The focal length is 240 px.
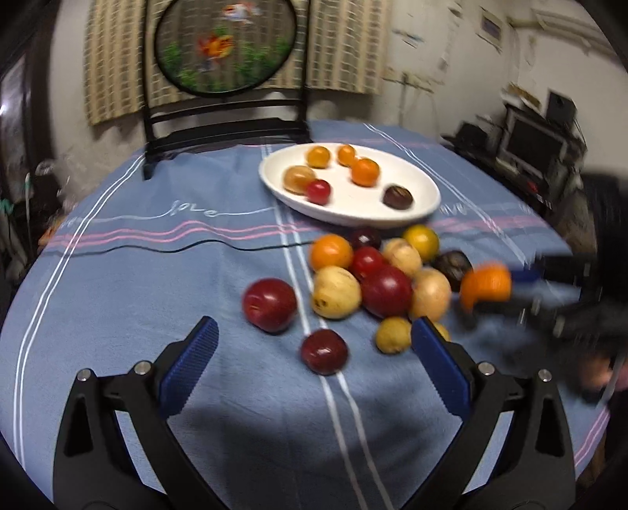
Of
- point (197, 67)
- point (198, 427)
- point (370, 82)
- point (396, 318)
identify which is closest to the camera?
point (198, 427)

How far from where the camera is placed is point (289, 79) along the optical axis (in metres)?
0.853

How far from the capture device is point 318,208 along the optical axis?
0.774 feet

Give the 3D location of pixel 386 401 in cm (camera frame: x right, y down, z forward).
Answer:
(4.8, 10.0, 13.0)

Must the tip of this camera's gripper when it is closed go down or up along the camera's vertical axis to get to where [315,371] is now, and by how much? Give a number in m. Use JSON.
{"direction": "down", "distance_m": 0.043}

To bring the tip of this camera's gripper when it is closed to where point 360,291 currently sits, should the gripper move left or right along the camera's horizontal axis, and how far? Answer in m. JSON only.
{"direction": "right", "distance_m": 0.036}

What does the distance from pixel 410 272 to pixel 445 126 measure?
57.41 inches

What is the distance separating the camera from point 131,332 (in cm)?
14.5

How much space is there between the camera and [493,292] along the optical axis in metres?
0.138

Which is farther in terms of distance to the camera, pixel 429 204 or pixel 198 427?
pixel 429 204

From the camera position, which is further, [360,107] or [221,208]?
[360,107]

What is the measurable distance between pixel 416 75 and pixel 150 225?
55.15 inches

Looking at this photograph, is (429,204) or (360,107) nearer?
(429,204)

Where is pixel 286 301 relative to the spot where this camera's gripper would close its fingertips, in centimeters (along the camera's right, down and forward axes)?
(-1.8, 0.1, 3.1)

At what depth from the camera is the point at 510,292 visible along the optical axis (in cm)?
13.5

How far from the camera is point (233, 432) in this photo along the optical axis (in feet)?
0.349

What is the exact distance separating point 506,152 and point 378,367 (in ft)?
5.625

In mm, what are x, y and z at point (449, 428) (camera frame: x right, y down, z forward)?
(91, 121, 109)

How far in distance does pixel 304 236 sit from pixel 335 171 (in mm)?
183

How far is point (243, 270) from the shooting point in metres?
0.208

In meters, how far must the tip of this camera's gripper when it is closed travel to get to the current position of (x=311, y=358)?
0.033

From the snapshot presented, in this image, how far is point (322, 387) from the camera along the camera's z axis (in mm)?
136

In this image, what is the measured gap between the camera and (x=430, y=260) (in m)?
0.229

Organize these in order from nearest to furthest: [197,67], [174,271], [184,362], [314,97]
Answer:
1. [184,362]
2. [174,271]
3. [197,67]
4. [314,97]

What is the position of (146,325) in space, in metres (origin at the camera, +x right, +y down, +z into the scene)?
(-0.135, 0.062, 0.152)

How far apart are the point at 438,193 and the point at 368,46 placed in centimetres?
97.3

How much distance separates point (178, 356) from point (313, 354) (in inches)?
3.36
